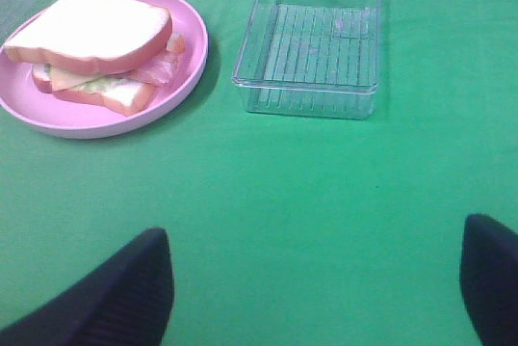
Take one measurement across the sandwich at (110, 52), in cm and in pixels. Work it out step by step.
Real span ≈ 14.8 cm
Endpoints: (20, 30), (176, 69)
Apparent span = √((176 − 20)² + (69 − 30)²) = 161 px
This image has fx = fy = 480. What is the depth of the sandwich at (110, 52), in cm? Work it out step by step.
Depth = focal length × real span ÷ apparent span = 480 × 14.8 ÷ 161 = 44.1 cm
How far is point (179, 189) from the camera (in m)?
0.408
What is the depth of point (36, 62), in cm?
45.6
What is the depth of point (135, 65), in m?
0.449
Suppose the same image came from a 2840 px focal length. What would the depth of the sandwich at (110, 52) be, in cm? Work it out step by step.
Depth = focal length × real span ÷ apparent span = 2840 × 14.8 ÷ 161 = 261.1 cm
